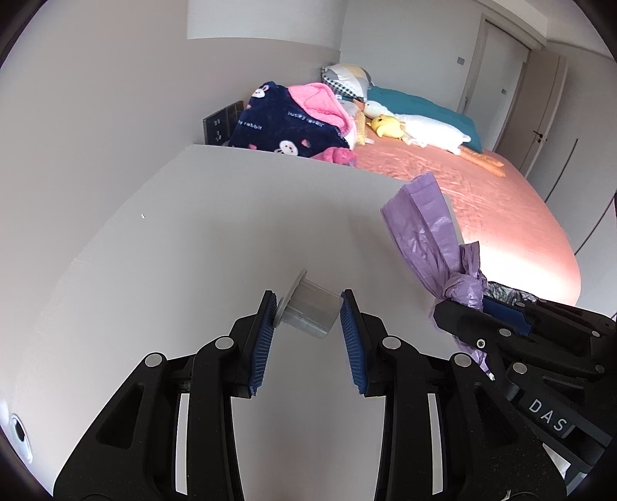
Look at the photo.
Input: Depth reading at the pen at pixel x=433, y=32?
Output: pen not found
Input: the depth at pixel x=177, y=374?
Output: 6.4cm
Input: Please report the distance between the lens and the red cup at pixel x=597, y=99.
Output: not in the image
